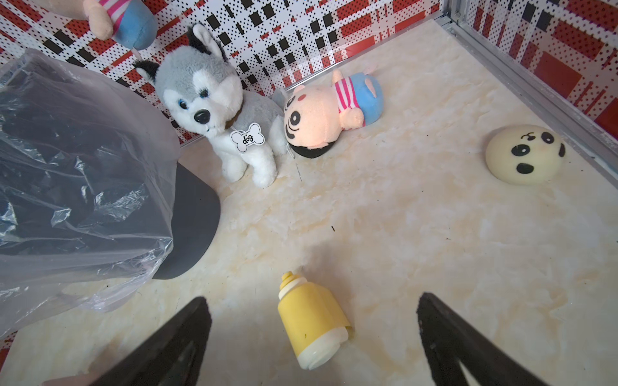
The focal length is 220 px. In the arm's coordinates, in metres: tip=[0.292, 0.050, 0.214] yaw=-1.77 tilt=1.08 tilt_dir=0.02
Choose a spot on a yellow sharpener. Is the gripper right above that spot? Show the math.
Yellow sharpener: at (309, 321)
Going straight down, the gripper lands at: (377, 330)
Gap right in the picture ~ -0.052 m
Gap up in the picture ~ 0.006 m
Picture right, in the arm's axes = (cos(yaw), sin(yaw)) = (cos(-1.77), sin(-1.77)) = (-0.198, -0.980)
Picture up, in the arm's axes = (-sin(yaw), cos(yaw)) = (0.980, -0.198)
Move = gap right * picture right + gap up * picture up = -0.052 * (-0.198, -0.980) + 0.006 * (0.980, -0.198) = (0.016, 0.050) m
Target = tip + move = (0.292, 0.050) + (0.016, 0.050) = (0.308, 0.100) m
Length of the move = sqrt(0.016**2 + 0.050**2) = 0.052 m
Lined up (within 0.02 m)? 0.052 >= 0.02, so no
